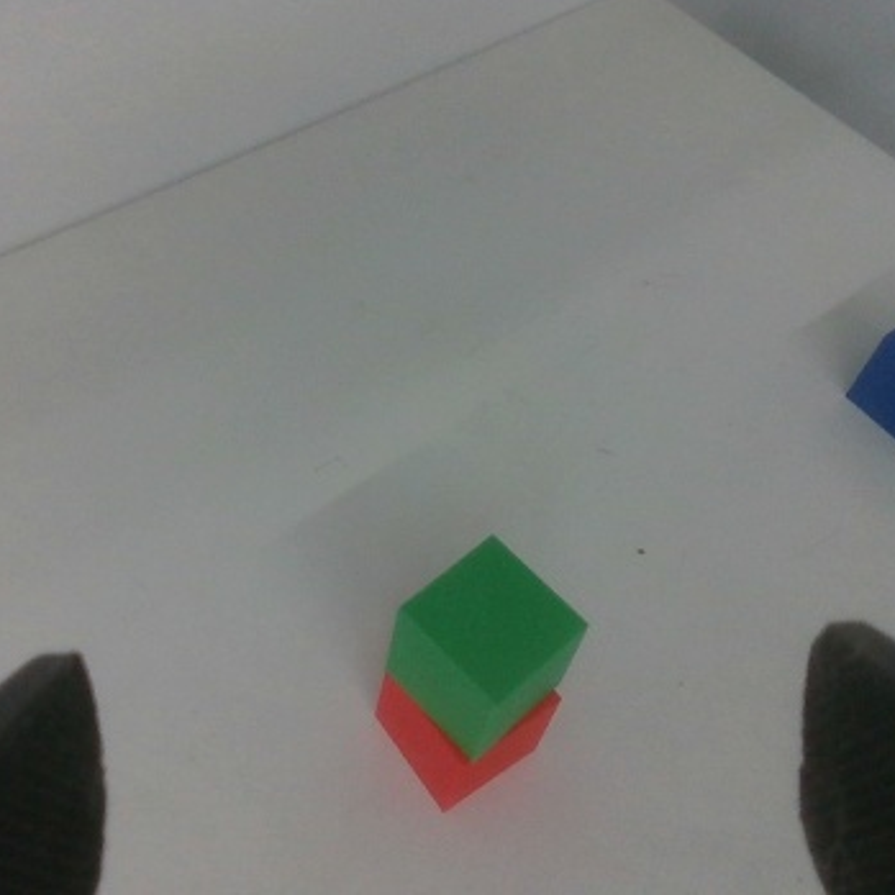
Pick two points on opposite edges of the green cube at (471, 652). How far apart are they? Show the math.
True size ≈ 6.5 cm
Edge pixels: (419, 703), (543, 584)
Size in the image = sqrt((543 - 419)^2 + (703 - 584)^2) = 172 px
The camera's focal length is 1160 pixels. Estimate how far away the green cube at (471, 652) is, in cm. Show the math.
Depth = focal length * true size / size in the image = 1160 * 6.5 / 172 = 43.8 cm
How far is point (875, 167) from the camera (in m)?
0.773
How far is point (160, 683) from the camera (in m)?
0.493
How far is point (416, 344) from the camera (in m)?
0.630
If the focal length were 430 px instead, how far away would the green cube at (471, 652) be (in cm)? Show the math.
Depth = focal length * true size / size in the image = 430 * 6.5 / 172 = 16.2 cm
